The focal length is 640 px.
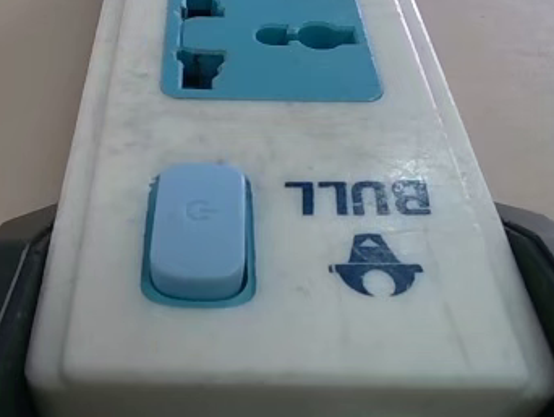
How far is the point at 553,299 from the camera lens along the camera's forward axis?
0.074 metres

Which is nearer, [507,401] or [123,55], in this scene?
[507,401]

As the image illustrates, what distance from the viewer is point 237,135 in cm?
8.7

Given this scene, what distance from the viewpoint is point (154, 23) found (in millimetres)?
103

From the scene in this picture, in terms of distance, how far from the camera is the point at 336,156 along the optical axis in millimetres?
86

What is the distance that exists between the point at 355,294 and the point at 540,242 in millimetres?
24

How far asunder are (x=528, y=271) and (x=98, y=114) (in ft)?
0.195

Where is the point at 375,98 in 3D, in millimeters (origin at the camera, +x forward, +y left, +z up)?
(94, -14, 16)

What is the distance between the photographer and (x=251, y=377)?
0.219 ft

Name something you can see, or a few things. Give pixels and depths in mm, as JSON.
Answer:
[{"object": "power strip", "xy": [271, 205], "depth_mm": 80}]

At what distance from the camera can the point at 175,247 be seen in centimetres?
7.1

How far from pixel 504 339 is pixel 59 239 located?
2.01 inches

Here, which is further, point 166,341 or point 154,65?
point 154,65

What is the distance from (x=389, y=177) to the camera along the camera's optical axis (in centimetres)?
8.4

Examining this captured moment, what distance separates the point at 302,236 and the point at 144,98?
0.105 ft

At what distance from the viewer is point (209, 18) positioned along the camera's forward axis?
0.104 meters

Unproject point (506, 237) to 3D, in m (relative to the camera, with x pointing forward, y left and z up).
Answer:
(0.080, -0.027, -0.003)
